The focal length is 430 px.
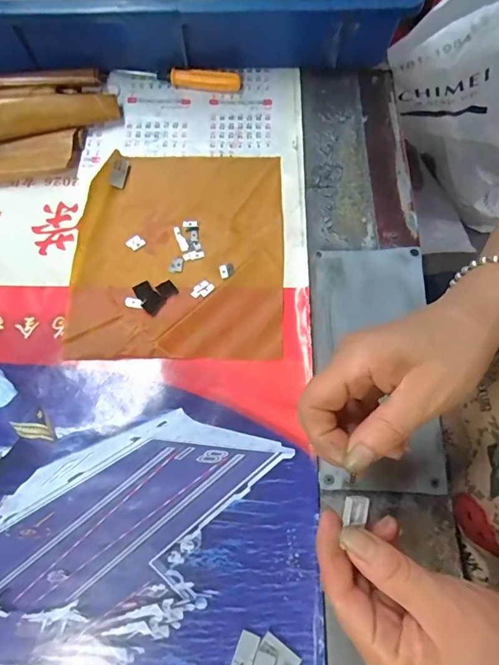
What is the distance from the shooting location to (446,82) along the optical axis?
718 mm

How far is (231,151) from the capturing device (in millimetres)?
418

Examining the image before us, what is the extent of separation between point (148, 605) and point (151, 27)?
0.48m

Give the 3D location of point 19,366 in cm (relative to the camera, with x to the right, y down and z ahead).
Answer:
(-18.8, 2.8, 35.0)

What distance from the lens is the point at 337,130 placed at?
43.1 cm

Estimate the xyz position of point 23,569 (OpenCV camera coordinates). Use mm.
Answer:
(-162, 170, 308)

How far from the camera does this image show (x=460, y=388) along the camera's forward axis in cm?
21.9

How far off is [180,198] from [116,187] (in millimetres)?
60

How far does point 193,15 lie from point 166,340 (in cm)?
28.7

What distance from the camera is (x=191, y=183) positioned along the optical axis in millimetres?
402

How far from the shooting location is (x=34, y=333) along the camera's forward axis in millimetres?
360

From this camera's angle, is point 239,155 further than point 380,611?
Yes

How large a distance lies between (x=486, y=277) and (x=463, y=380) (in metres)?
0.08

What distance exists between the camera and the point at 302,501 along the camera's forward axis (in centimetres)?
32.1

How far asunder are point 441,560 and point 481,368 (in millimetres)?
174

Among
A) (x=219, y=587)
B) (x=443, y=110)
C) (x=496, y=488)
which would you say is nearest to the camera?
(x=496, y=488)

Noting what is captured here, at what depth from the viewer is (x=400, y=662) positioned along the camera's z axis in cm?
20.8

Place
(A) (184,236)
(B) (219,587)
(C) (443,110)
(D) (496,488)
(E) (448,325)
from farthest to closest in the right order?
(C) (443,110)
(A) (184,236)
(B) (219,587)
(D) (496,488)
(E) (448,325)

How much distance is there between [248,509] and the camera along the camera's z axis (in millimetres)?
320

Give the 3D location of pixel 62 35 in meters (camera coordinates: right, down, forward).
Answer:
(-0.173, -0.275, 0.399)

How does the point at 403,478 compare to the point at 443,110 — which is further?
the point at 443,110

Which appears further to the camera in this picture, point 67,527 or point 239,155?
point 239,155

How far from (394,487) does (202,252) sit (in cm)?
24.7
